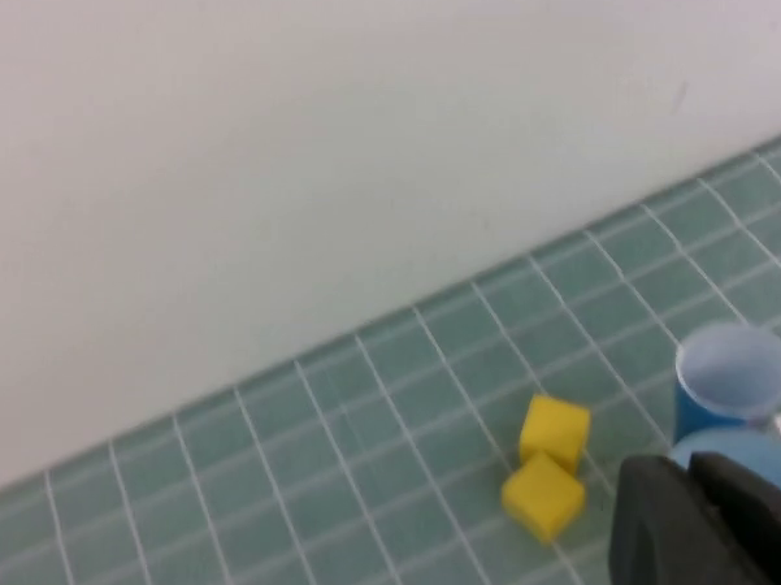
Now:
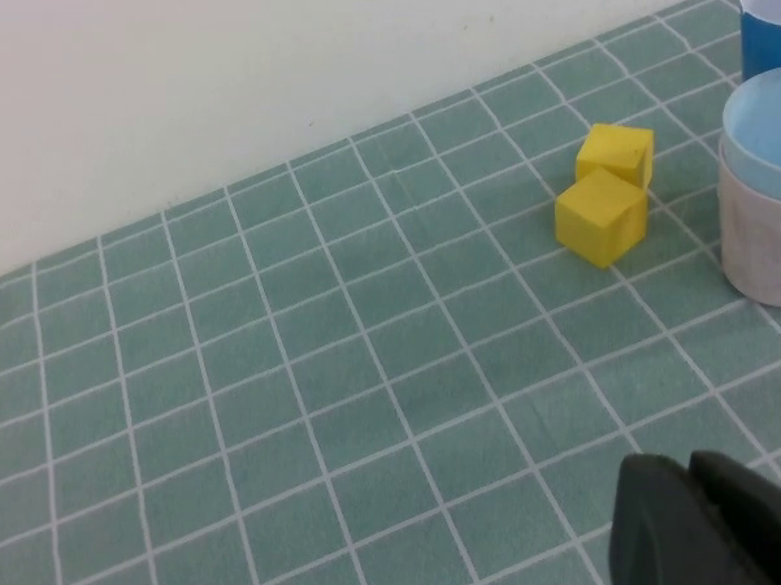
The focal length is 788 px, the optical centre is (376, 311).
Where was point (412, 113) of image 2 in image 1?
[358, 335]
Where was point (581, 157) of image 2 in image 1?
[524, 440]
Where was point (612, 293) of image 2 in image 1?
[555, 576]
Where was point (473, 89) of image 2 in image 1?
[418, 308]
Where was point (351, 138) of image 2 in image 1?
[298, 362]
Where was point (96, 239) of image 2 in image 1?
[43, 477]
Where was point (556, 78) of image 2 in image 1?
[497, 307]
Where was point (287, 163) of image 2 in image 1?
[234, 390]
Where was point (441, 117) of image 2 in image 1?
[387, 341]
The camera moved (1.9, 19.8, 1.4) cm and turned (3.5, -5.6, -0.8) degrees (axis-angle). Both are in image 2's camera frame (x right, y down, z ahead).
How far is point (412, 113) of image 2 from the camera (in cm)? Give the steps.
In image 1: (358, 335)
Lens distortion: small
Corrected for the turn = (358, 335) rotated by (-3.5, 5.6, 0.8) degrees = (435, 384)
Disparity in y = 384 - 113 = 271 px
Pixels from centre = 384 - 311 = 73 px
Depth = (focal length * move down - pixels from centre * move ahead) / disparity = (788 * 19.8 - 73 * 1.4) / 271 = (15602.4 - 102.2) / 271 = 15500.2 / 271 = 57.2 cm
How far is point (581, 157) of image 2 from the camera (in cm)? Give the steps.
In image 1: (524, 440)
Lens distortion: small
Corrected for the turn = (524, 440) rotated by (-3.5, 5.6, 0.8) degrees = (606, 496)
Disparity in y = 496 - 157 = 339 px
Pixels from centre = 496 - 311 = 185 px
Depth = (focal length * move down - pixels from centre * move ahead) / disparity = (788 * 19.8 - 185 * 1.4) / 339 = (15602.4 - 259) / 339 = 15343.4 / 339 = 45.3 cm
